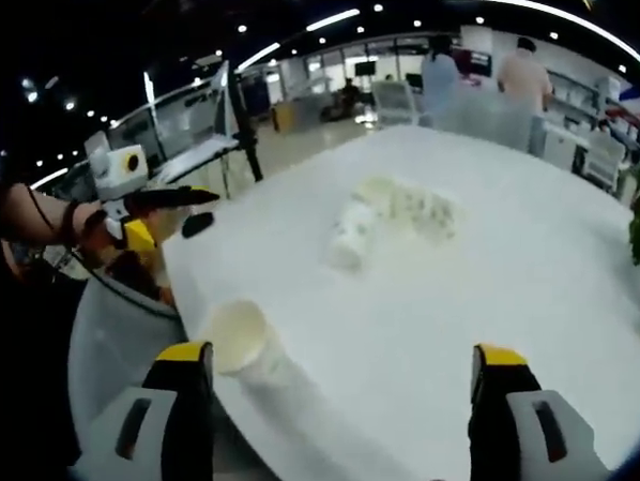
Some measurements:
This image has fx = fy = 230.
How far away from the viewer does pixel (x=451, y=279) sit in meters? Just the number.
0.277

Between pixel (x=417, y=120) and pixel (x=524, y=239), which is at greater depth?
pixel (x=417, y=120)

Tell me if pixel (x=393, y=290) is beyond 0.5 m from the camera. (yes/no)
no

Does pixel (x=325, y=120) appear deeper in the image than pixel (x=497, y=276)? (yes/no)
yes

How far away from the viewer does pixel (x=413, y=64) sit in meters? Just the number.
3.971

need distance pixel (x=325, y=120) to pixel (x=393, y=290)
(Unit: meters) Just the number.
5.618

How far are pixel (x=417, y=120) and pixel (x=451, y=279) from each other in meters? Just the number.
1.931

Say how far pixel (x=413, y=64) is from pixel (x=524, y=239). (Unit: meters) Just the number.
5.951

